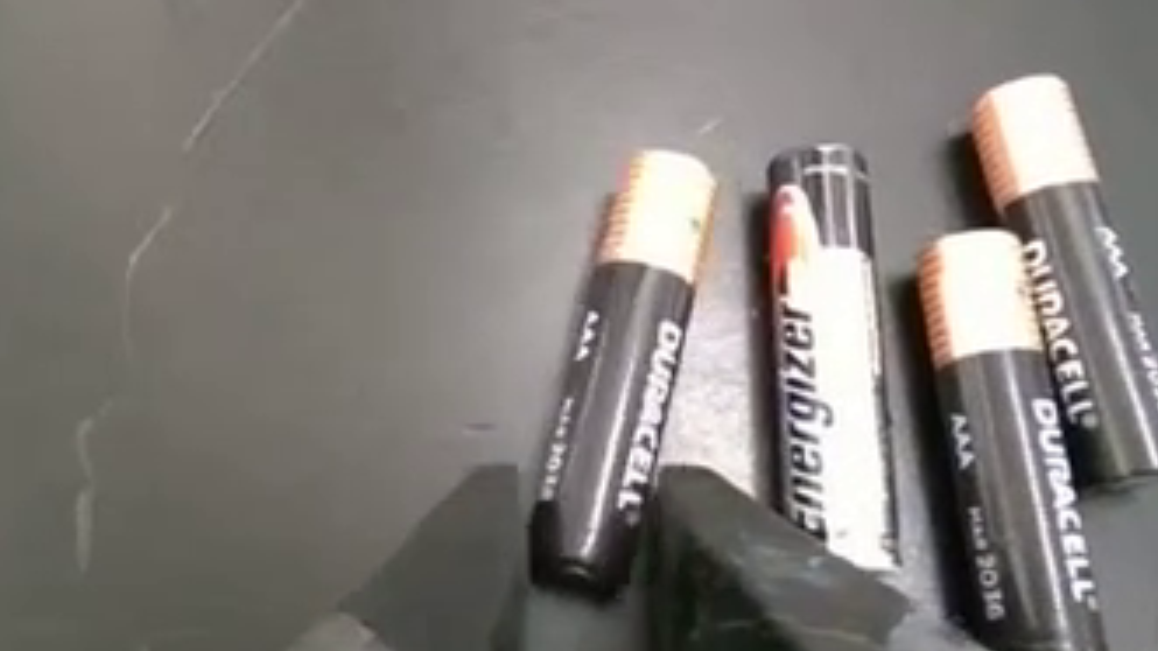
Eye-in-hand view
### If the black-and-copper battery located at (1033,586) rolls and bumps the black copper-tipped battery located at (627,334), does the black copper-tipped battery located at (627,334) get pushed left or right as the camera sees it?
left

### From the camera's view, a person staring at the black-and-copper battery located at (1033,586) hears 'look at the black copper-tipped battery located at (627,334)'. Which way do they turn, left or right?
left

